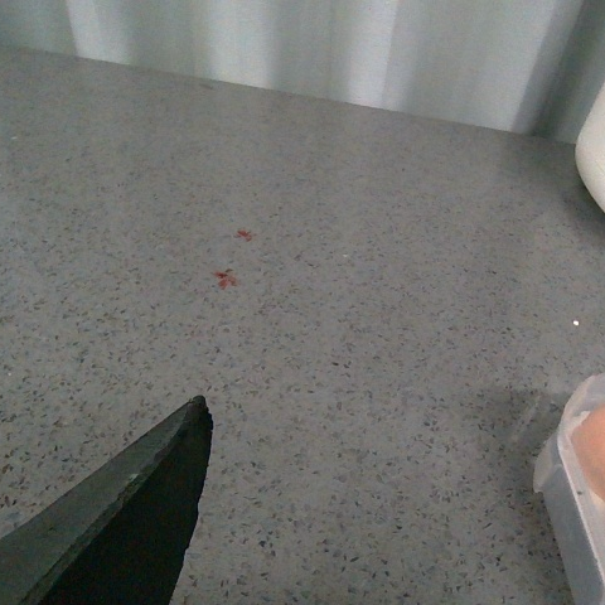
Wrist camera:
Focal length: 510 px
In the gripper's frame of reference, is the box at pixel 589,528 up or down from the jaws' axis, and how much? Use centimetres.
7.9 cm down.
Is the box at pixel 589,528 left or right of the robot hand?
Right.
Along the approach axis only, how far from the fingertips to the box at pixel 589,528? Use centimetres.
3.1 cm.
